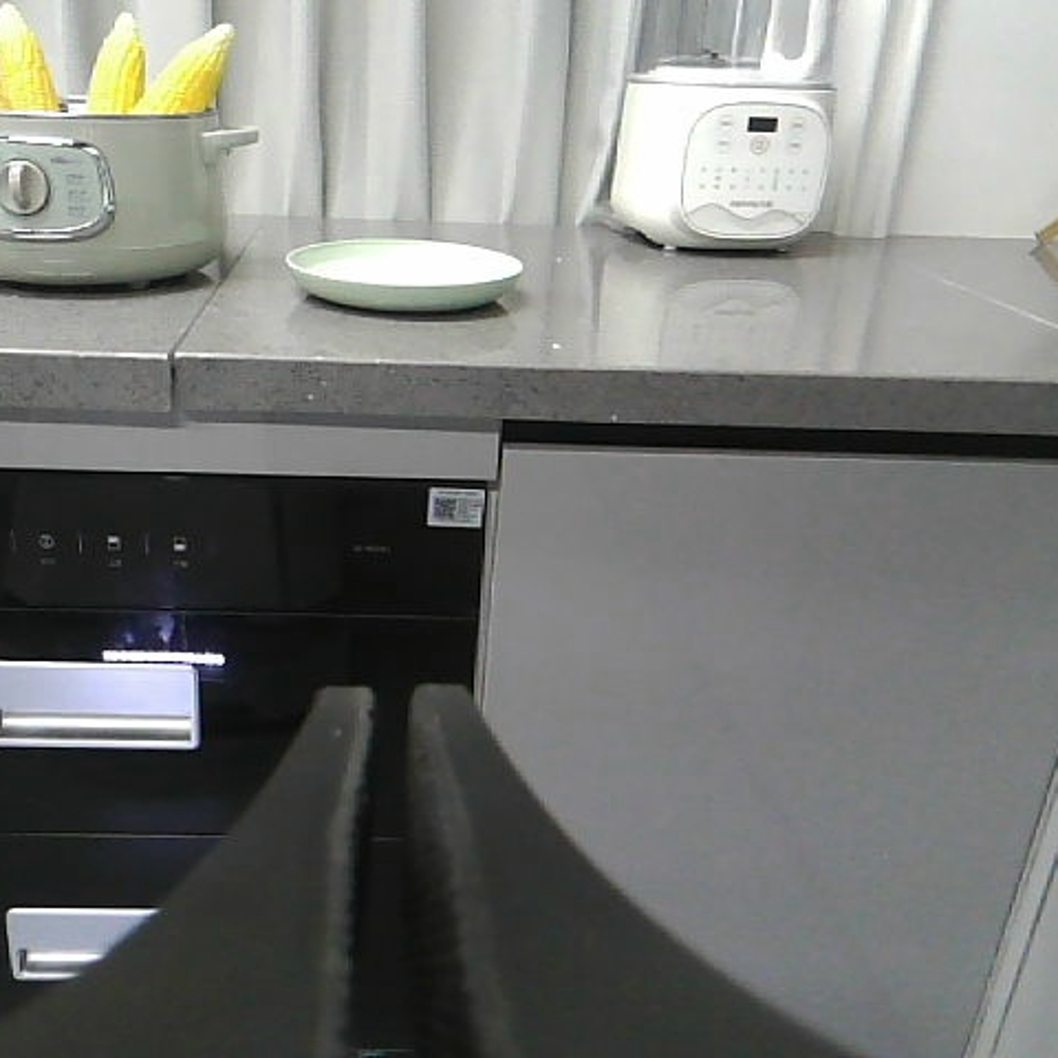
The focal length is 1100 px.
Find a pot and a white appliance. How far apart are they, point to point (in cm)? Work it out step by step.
Pot: at (67, 197), depth ≈ 82.1 cm
White appliance: at (728, 104), depth ≈ 108.2 cm
Difference across the image ≈ 59.0 cm
Depth difference = 108.2 - 82.1 = 26.1 cm
Total distance = sqrt(difference across the image^2 + depth difference^2) = sqrt(59.0^2 + 26.1^2) = 64.5 cm
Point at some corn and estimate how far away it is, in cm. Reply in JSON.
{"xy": [184, 89], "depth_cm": 90.3}
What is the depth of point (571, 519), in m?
0.78
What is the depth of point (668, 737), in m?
0.86
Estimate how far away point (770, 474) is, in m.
0.77
